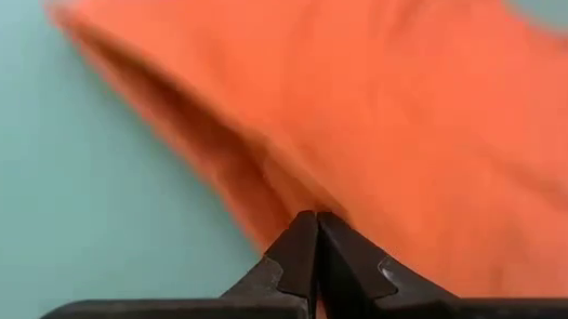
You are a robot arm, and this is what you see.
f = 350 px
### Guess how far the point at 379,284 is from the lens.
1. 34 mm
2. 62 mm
2

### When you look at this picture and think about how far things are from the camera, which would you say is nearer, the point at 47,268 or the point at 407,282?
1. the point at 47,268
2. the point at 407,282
2

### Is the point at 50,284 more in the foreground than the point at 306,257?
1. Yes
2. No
2

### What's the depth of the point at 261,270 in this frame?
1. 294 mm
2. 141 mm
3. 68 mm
3

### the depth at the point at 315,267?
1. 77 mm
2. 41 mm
1

